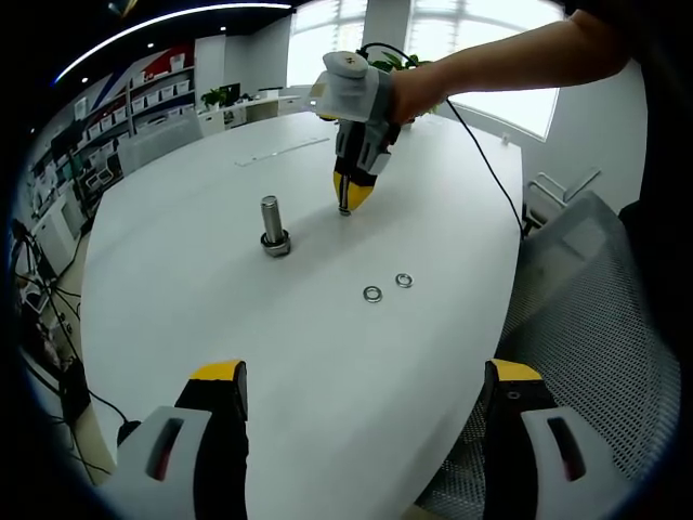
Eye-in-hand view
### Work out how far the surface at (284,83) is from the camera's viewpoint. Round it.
Depth: 280 centimeters.

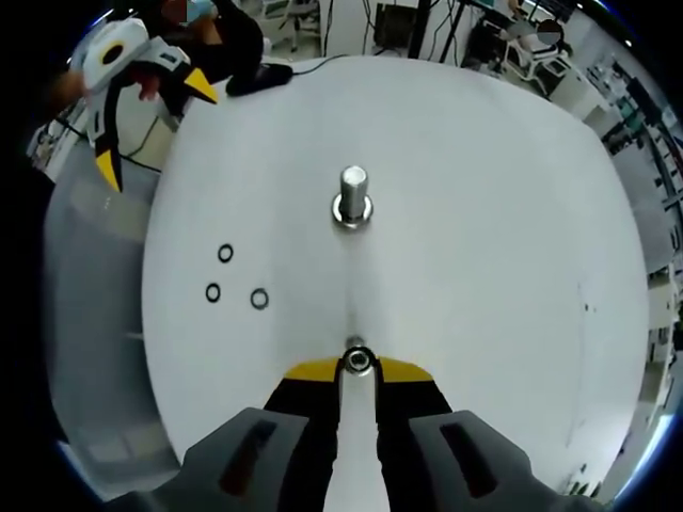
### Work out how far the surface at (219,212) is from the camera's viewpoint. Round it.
Depth: 21 centimeters.

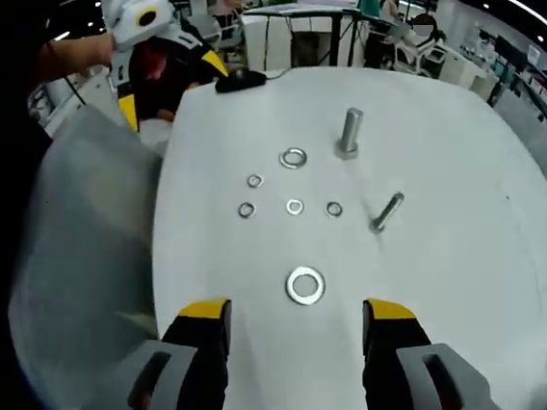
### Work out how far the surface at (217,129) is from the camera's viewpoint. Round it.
Depth: 31 centimeters.

